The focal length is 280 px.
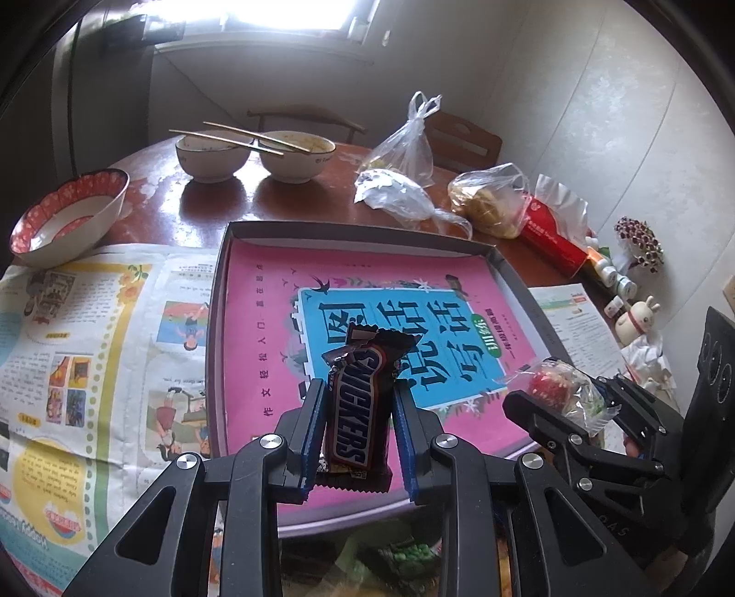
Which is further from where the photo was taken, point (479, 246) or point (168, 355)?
point (479, 246)

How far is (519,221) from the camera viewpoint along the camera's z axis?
42.8 cm

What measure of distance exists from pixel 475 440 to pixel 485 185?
16.15 inches

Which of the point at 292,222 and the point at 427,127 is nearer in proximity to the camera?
the point at 292,222

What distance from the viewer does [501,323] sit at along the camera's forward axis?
271 mm

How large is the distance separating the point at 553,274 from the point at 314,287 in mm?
450

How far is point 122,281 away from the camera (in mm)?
184

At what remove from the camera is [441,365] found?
0.705 feet

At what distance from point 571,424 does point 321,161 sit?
15.27 inches

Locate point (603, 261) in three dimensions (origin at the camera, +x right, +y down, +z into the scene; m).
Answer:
(0.525, -0.116, 0.442)

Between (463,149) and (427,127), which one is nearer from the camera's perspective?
(427,127)

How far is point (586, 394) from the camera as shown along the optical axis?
0.114m

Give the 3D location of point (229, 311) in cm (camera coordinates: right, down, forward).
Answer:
(-9.4, -0.3, 18.7)

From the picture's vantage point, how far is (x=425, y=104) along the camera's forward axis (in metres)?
0.345

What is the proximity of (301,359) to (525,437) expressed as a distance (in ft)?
0.615

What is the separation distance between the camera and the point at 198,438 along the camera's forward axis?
13.8cm

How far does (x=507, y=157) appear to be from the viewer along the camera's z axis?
101.0cm

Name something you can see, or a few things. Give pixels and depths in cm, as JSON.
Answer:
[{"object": "grey tray", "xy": [359, 234], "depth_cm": 26.3}, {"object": "red tissue pack", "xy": [556, 239], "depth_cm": 44.0}]
